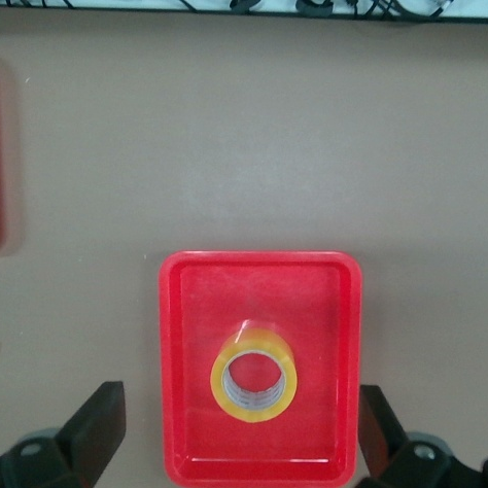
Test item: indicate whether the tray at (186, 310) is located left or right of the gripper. left
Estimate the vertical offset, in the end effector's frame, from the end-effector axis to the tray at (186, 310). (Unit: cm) down by 7.1 cm
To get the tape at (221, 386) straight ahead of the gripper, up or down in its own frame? down
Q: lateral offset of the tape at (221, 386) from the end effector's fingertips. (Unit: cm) left by 5.1 cm
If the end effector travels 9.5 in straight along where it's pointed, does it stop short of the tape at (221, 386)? yes
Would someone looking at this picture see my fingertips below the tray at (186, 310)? yes
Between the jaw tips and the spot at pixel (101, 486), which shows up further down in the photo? the spot at pixel (101, 486)
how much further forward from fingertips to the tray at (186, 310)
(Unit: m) 0.384 m
